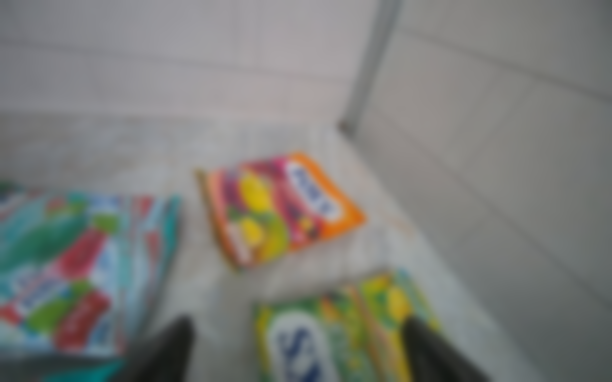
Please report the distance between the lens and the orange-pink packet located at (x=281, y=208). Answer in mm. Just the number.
216
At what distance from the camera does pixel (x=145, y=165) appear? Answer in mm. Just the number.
272
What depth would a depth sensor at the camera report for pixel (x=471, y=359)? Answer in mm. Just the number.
180
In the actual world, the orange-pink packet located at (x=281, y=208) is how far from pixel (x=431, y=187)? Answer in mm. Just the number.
259
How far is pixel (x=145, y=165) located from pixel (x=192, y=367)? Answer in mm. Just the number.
230
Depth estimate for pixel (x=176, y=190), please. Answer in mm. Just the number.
252
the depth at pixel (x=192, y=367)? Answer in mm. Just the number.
145
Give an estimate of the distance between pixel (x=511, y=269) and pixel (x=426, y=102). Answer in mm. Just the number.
240
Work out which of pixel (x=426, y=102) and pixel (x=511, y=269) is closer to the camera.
pixel (x=511, y=269)
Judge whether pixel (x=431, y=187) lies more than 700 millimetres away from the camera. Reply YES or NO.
NO
